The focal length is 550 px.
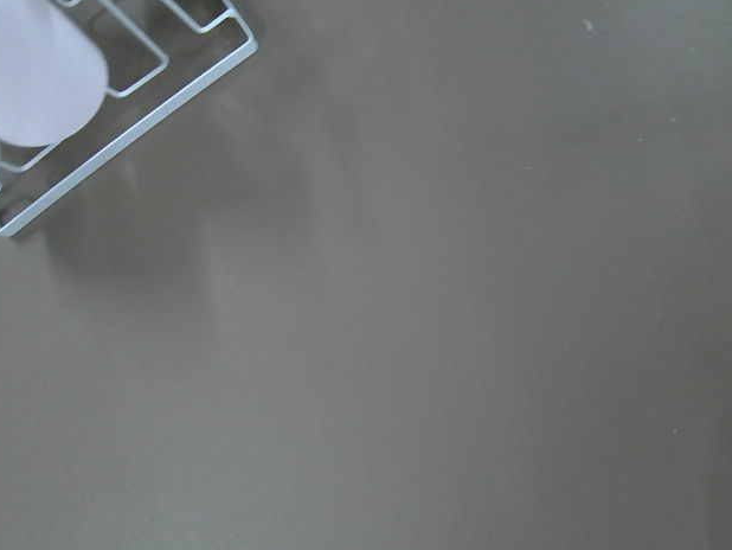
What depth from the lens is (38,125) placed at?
0.286 m

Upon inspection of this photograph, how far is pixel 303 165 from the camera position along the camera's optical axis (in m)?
0.377

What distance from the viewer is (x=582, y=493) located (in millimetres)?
357

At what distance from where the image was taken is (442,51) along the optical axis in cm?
37.4

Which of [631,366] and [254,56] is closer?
[631,366]

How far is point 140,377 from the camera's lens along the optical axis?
1.239ft

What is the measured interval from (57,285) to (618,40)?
0.417 m

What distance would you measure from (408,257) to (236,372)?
14.0cm

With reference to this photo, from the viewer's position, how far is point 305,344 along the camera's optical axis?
14.63 inches

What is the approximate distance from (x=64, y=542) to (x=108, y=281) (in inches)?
7.17

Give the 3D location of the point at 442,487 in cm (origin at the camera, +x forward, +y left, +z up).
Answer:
(36.2, -5.0, -14.0)

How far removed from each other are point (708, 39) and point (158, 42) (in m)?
0.372

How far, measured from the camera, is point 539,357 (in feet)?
1.187

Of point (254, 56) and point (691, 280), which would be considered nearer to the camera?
point (691, 280)

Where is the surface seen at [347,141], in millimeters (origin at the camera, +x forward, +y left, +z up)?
(376, 13, 91)

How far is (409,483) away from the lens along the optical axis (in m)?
0.364

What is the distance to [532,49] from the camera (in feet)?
1.215

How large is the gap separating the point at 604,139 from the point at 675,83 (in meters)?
0.059

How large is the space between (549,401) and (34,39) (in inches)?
13.83

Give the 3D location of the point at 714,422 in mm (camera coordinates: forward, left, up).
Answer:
(353, -224, -95)
